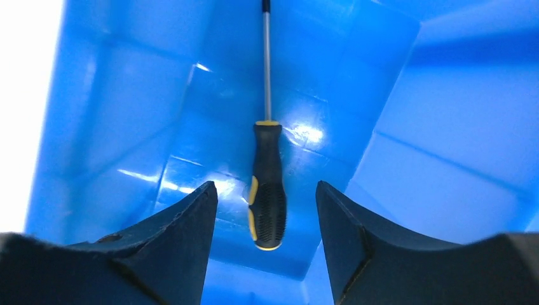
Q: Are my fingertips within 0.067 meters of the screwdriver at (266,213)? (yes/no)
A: yes
